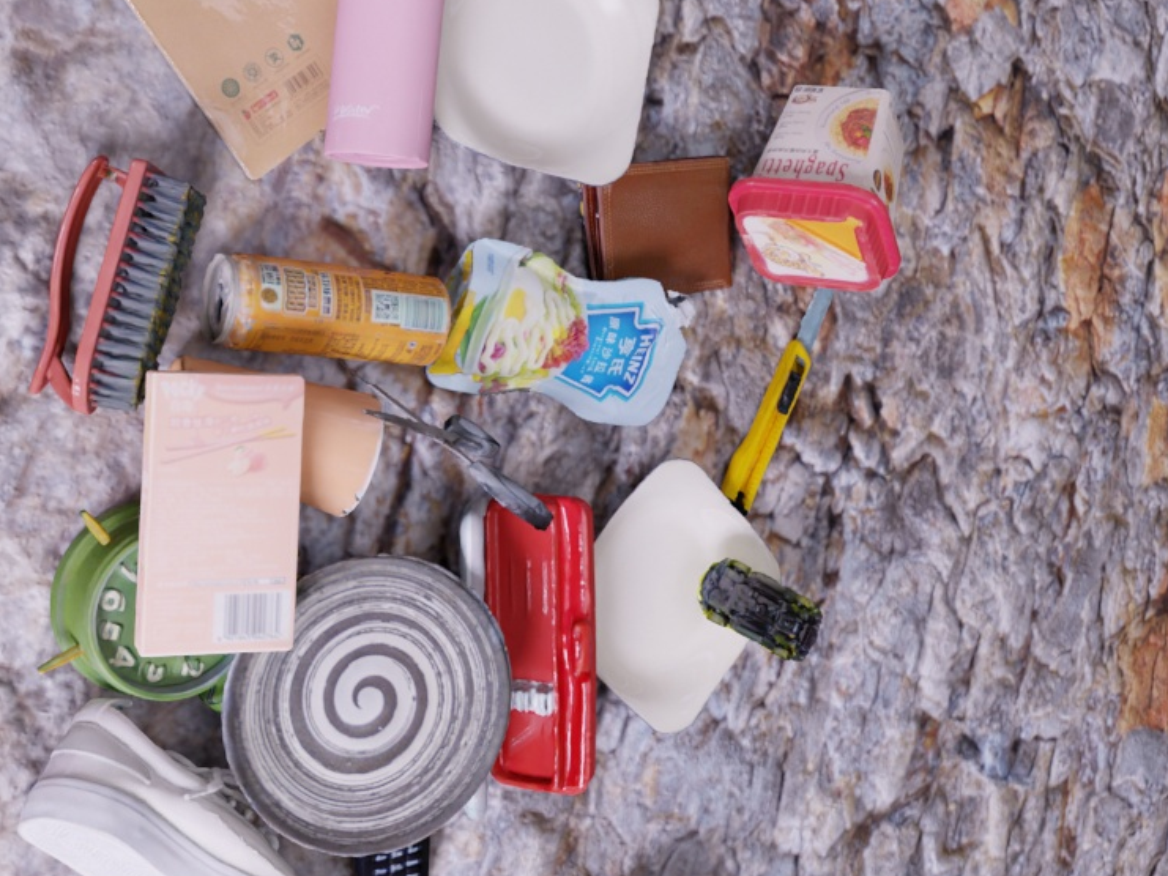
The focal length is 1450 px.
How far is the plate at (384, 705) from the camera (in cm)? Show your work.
Opposite edges: (365, 558), (365, 855)
Actual span ≈ 17.9 cm
Apparent span = 855 − 558 = 297 px
Distance from the camera = focal length × actual span ÷ apparent span = 1450 × 17.9 ÷ 297 = 87.4 cm
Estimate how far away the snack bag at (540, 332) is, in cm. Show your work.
Opposite edges: (451, 289), (686, 351)
Actual span ≈ 16.6 cm
Apparent span = √((686 − 451)² + (351 − 289)²) = 243 px
Distance from the camera = focal length × actual span ÷ apparent span = 1450 × 16.6 ÷ 243 = 99.1 cm
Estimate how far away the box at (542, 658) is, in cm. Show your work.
Opposite edges: (534, 494), (540, 790)
Actual span ≈ 19.4 cm
Apparent span = √((540 − 534)² + (790 − 494)²) = 296 px
Distance from the camera = focal length × actual span ÷ apparent span = 1450 × 19.4 ÷ 296 = 95.0 cm
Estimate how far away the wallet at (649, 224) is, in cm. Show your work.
Opposite edges: (584, 224), (730, 224)
Actual span ≈ 10.5 cm
Apparent span = 730 − 584 = 146 px
Distance from the camera = focal length × actual span ÷ apparent span = 1450 × 10.5 ÷ 146 = 104.3 cm
